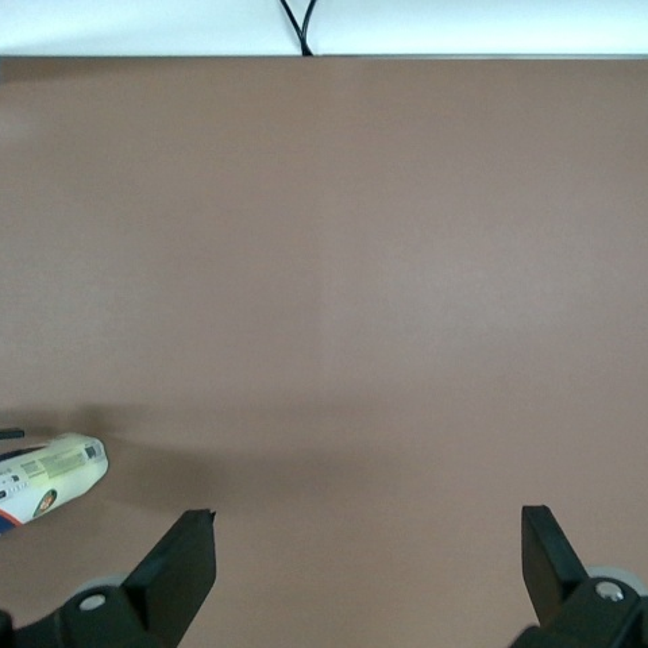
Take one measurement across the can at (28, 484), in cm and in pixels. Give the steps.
True size ≈ 7.4 cm
Opposite edges: (12, 450), (43, 514)
Size in pixels = √((43 − 12)² + (514 − 450)²) = 71 px
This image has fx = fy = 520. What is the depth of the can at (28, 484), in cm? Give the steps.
Distance = focal length × true size ÷ size in pixels = 520 × 7.4 ÷ 71 = 54.2 cm
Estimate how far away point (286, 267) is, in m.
0.646
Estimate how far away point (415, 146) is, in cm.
65.0
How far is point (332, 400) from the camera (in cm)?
64.4
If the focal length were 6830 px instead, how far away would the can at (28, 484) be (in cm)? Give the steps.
Distance = focal length × true size ÷ size in pixels = 6830 × 7.4 ÷ 71 = 711.9 cm
